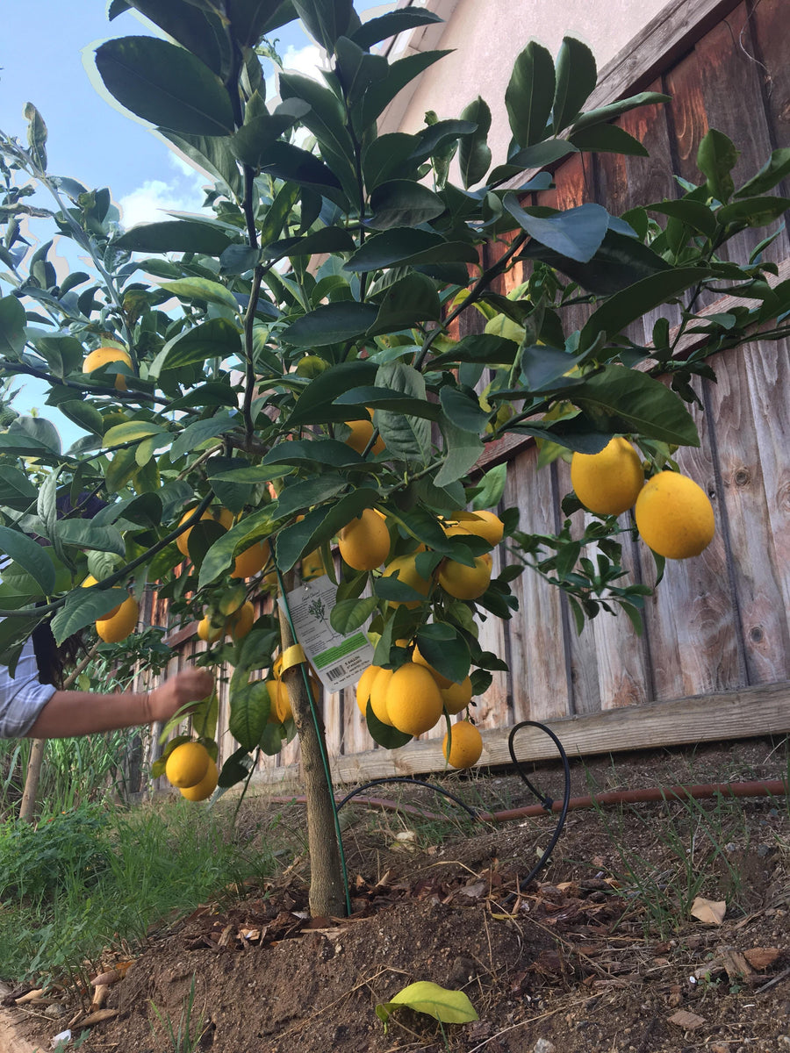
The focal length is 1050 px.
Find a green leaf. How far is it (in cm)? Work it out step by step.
Location: (604, 263)
Endpoints: (520, 257), (669, 263)
Span in the image = √((669 − 520)² + (263 − 257)²) = 149 px
Actual span ≈ 10.1 cm
Distance from the camera = focal length × actual span / span in the image = 1050 × 10.1 / 149 = 71.2 cm
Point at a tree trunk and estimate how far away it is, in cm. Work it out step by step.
Location: (316, 795)
Endpoints: (288, 574), (332, 915)
Span in the image = √((332 − 288)² + (915 − 574)²) = 344 px
Actual span ≈ 37.8 cm
Distance from the camera = focal length × actual span / span in the image = 1050 × 37.8 / 344 = 115.4 cm
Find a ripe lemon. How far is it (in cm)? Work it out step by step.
Location: (674, 516)
Endpoints: (654, 475), (693, 555)
Span in the image = √((693 − 654)² + (555 − 475)²) = 89 px
Actual span ≈ 6.6 cm
Distance from the camera = focal length × actual span / span in the image = 1050 × 6.6 / 89 = 77.9 cm
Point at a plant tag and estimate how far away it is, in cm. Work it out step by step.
Location: (323, 638)
Endpoints: (301, 584), (352, 684)
Span in the image = √((352 − 301)² + (684 − 584)²) = 112 px
Actual span ≈ 11.7 cm
Distance from the camera = focal length × actual span / span in the image = 1050 × 11.7 / 112 = 109.7 cm
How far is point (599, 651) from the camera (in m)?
1.601
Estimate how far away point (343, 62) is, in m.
0.683
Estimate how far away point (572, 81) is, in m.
0.684
